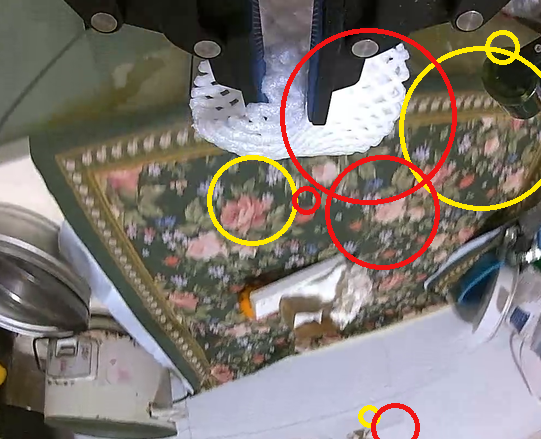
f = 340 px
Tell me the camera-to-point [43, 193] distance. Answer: It's roughly 31.0 cm from the lens.
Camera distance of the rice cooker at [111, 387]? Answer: 40.7 cm.
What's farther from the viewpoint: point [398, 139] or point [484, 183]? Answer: Probably point [484, 183].
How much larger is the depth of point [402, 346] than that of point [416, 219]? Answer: Point [402, 346] is farther by 18.4 cm.
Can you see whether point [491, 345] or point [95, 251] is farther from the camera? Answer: Point [491, 345] is further away.
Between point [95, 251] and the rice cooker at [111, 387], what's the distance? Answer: approx 20.6 cm
